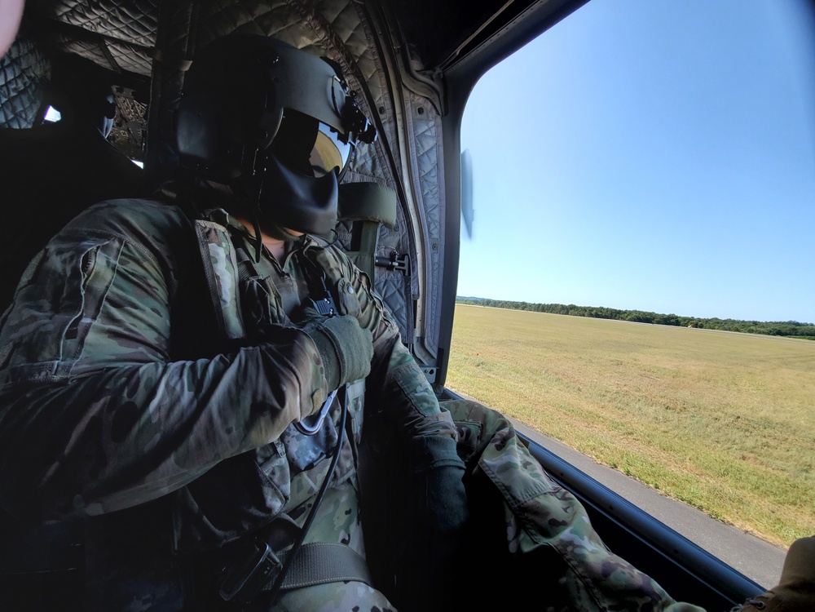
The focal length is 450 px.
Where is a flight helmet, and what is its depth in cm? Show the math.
Position in the image: (270, 129)
Opposite edges: (204, 47), (335, 222)
Apparent span = sqrt((335 - 204)^2 + (222 - 47)^2) = 219 px
True span: about 36.7 cm
Distance = focal length * true span / apparent span = 450 * 36.7 / 219 = 75.4 cm
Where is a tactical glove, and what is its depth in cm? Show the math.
Position in the image: (341, 348)
Opposite edges: (321, 316), (359, 378)
Apparent span = sqrt((359 - 321)^2 + (378 - 316)^2) = 73 px
True span: about 10.4 cm
Distance = focal length * true span / apparent span = 450 * 10.4 / 73 = 64.1 cm
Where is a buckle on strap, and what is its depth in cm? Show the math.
Position in the image: (250, 574)
Opposite edges: (223, 600), (274, 552)
Apparent span = sqrt((274 - 223)^2 + (600 - 552)^2) = 70 px
True span: about 9.5 cm
Distance = focal length * true span / apparent span = 450 * 9.5 / 70 = 61.1 cm
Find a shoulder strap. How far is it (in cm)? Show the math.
Position in the image: (221, 277)
Opposite edges: (209, 221), (235, 339)
Apparent span = sqrt((235 - 209)^2 + (339 - 221)^2) = 121 px
True span: about 17.3 cm
Distance = focal length * true span / apparent span = 450 * 17.3 / 121 = 64.3 cm
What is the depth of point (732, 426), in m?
0.814
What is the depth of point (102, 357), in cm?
51.2
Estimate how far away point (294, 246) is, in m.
0.867
